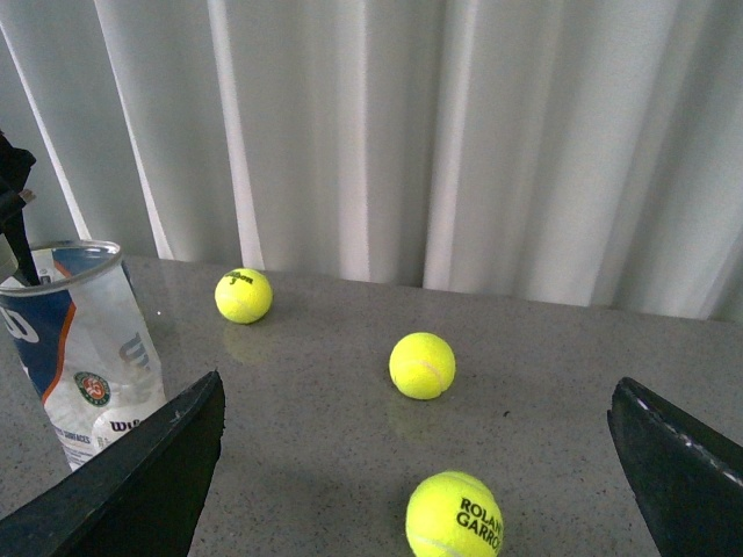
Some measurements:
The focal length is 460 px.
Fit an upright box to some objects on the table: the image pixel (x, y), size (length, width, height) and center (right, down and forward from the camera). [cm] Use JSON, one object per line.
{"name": "yellow tennis ball", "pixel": [422, 364], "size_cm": [6.4, 3.8, 6.2], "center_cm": [5.0, 9.7, 46.7]}

